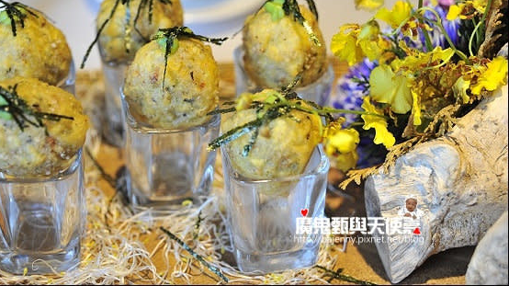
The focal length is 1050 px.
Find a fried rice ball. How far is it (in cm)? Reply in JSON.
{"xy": [31, 138], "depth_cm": 49.6}
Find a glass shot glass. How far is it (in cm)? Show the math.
Position in the image: (276, 216)
Edge pixels: (244, 271), (318, 145)
Apparent size = sqrt((318 - 244)**2 + (271 - 145)**2) = 146 px
Actual size ~ 7.4 cm
Distance = focal length * actual size / apparent size = 1050 * 7.4 / 146 = 53.2 cm
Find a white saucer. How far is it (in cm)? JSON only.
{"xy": [204, 5], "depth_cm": 76.5}
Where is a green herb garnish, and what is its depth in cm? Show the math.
Position in the image: (265, 114)
Edge pixels: (209, 143), (311, 101)
Apparent size = sqrt((311 - 209)**2 + (143 - 101)**2) = 110 px
Actual size ~ 5.3 cm
Distance = focal length * actual size / apparent size = 1050 * 5.3 / 110 = 50.6 cm
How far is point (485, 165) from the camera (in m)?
0.52
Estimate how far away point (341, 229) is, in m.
0.56
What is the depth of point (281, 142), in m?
0.50
